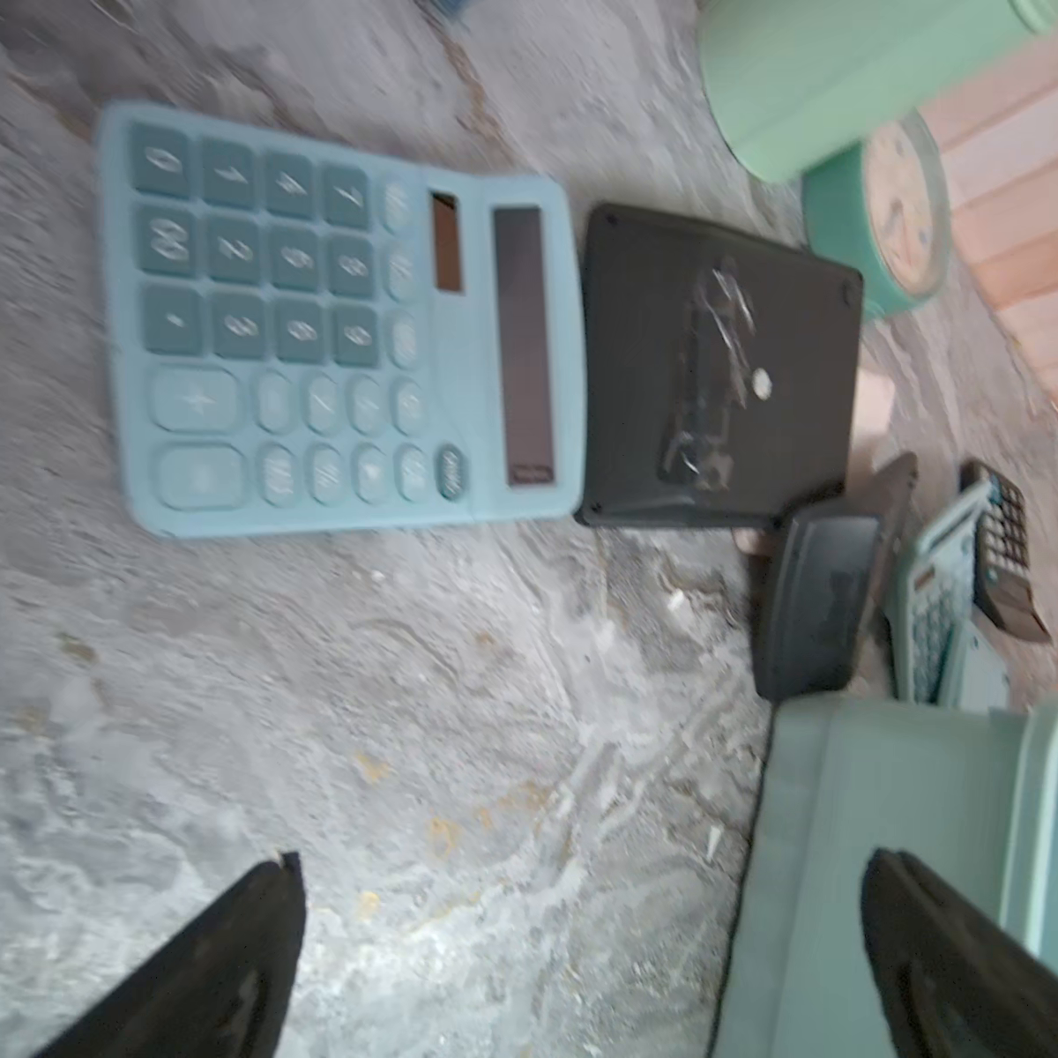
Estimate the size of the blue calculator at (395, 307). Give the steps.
Actual size ≈ 14.4 cm
Edges: (108, 323), (579, 297)
Size in the image = √((579 − 108)² + (323 − 297)²) = 472 px
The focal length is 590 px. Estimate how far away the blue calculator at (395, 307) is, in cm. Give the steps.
Distance from the camera = focal length × actual size ÷ size in the image = 590 × 14.4 ÷ 472 = 18.0 cm
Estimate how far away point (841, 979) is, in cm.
26.8
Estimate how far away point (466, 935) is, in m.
0.24
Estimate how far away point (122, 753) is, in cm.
17.6
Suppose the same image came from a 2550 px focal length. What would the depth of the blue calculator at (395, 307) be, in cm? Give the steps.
Distance from the camera = focal length × actual size ÷ size in the image = 2550 × 14.4 ÷ 472 = 77.8 cm
